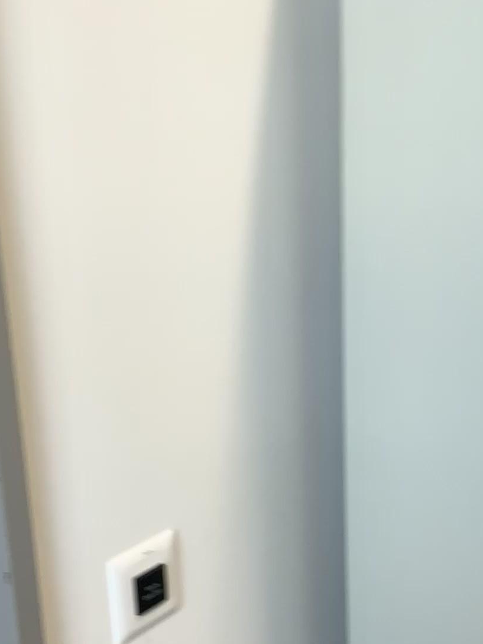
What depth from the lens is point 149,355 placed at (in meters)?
0.89

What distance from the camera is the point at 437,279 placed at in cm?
96

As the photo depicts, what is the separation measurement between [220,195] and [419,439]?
33cm

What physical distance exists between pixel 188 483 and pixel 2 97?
42cm

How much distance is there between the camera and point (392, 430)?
103 centimetres

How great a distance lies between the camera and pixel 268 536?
3.54ft

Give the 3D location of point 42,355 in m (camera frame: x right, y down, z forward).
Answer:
(-0.17, 0.03, 0.79)

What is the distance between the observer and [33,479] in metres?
0.80

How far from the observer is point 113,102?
828 mm

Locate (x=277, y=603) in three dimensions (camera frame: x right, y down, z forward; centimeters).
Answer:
(4, 33, 111)

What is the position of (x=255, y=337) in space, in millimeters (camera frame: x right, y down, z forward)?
(15, 16, 1017)

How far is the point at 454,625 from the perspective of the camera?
102 cm

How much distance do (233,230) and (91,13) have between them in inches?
10.5

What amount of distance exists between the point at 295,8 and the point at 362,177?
0.64 ft

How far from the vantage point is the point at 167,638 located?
3.14ft

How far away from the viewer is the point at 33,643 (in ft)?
2.59
